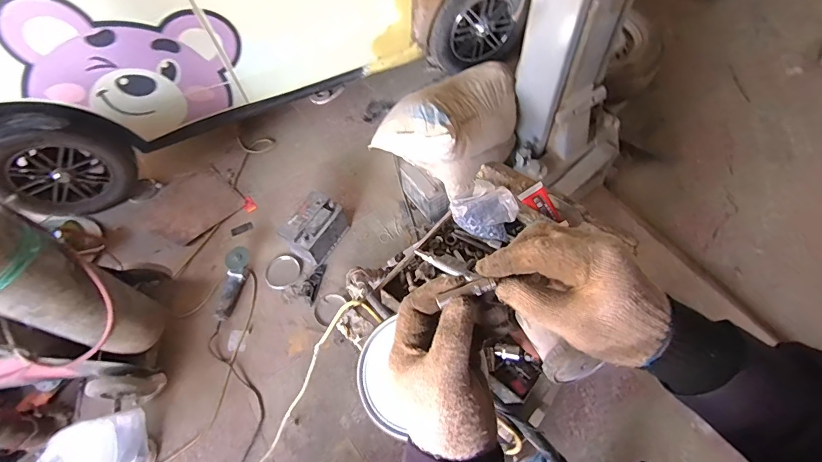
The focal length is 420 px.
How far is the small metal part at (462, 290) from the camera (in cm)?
34.0
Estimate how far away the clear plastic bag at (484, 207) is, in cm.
79.2
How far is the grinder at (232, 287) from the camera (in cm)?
171.6
